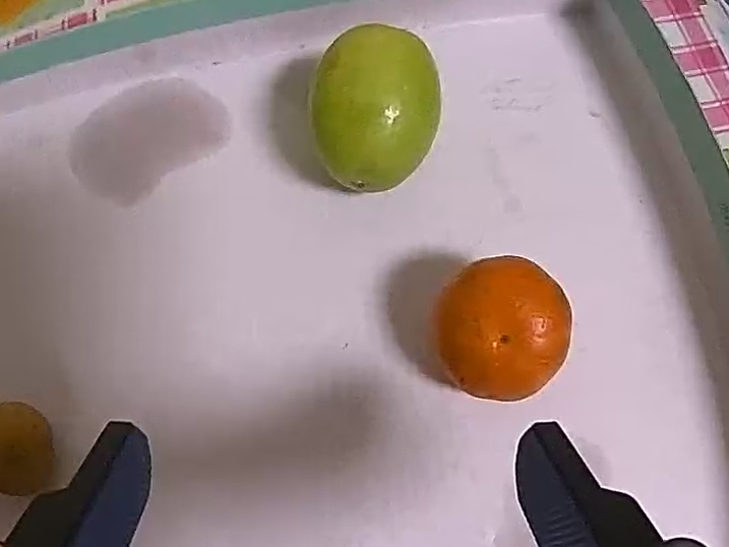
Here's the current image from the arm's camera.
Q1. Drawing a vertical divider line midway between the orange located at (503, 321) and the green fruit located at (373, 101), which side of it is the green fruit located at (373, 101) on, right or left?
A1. Left.

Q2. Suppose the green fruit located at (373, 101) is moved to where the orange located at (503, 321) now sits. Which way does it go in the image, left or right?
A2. Right.

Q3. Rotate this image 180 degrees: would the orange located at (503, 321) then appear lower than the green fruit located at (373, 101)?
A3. No.

